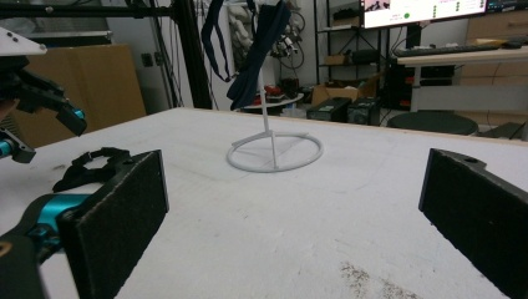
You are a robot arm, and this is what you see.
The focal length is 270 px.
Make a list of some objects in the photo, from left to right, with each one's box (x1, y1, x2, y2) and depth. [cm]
- white desk: [0, 108, 528, 299]; 22.8 cm
- large cardboard box: [11, 45, 146, 147]; 184.2 cm
- black strap: [52, 147, 131, 192]; 35.5 cm
- large cardboard box: [311, 74, 382, 106]; 243.2 cm
- black round stool: [387, 111, 478, 135]; 107.8 cm
- black keyboard: [394, 45, 501, 57]; 142.7 cm
- white desk: [397, 46, 528, 111]; 162.3 cm

